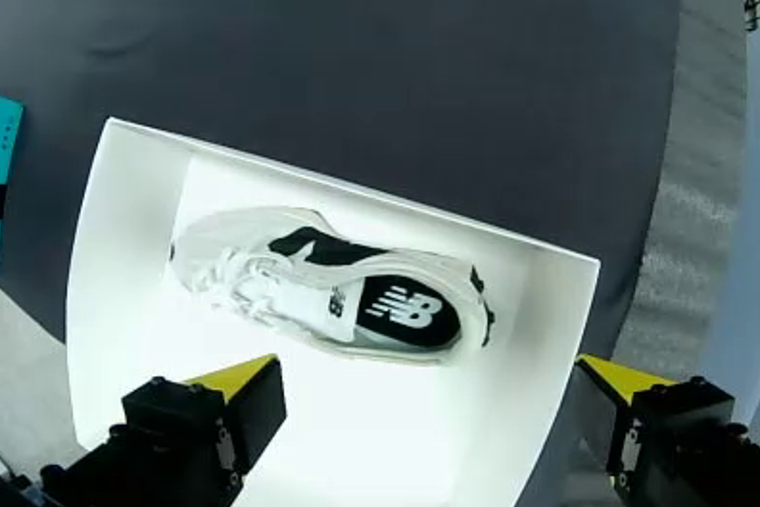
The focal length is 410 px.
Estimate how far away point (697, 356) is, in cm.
37.8
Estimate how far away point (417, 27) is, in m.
0.387
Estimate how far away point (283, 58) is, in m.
0.385
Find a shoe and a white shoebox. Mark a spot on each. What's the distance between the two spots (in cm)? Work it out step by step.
Shoe: pixel (273, 265), depth ≈ 29.0 cm
White shoebox: pixel (392, 473), depth ≈ 36.3 cm
Difference in the image plane ≈ 24.9 cm
Depth difference = 36.3 - 29.0 = 7.3 cm
Straight-line distance = sqrt(difference in the image plane^2 + depth difference^2) = sqrt(24.9^2 + 7.3^2) = 25.9 cm
